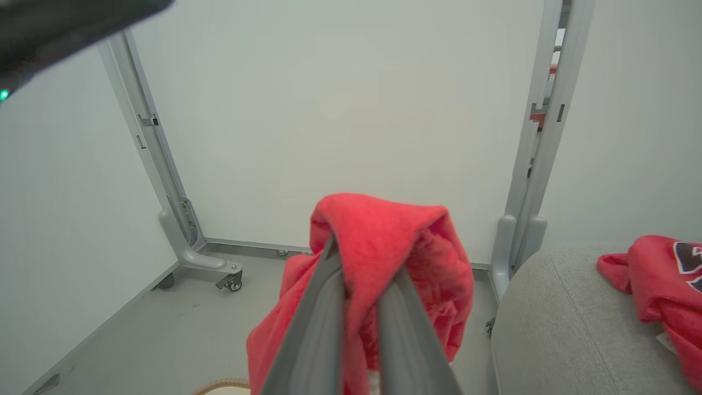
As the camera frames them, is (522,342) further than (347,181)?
No

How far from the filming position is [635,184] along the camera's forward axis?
0.534 m

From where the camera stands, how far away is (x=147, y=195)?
2.238 feet

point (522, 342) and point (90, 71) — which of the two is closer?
point (522, 342)

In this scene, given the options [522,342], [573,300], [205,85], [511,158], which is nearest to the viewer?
[573,300]

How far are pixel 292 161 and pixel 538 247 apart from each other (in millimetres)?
634

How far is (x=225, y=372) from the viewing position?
22.38 inches

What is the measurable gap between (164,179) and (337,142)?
20.62 inches

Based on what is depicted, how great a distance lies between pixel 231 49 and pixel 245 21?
0.230 feet

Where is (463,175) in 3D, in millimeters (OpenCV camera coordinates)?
(256, -50, 615)

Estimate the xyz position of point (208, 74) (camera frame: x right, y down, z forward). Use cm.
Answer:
(-35.0, -29.9, 64.2)

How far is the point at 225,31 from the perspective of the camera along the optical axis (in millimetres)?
589

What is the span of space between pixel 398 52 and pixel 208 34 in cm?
43.5

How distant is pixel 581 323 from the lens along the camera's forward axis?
10.79 inches

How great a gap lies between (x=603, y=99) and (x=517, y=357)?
19.41 inches

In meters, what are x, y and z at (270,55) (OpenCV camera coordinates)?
(-0.181, -0.317, 0.592)

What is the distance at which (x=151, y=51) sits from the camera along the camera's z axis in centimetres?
64.5

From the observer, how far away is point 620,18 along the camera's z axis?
429mm

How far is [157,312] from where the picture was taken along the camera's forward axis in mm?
722

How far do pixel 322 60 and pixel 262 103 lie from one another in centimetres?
18.2

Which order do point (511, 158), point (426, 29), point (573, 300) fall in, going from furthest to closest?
point (511, 158) → point (426, 29) → point (573, 300)

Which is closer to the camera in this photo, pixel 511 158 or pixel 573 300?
pixel 573 300

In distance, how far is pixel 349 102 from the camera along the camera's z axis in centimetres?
60.1
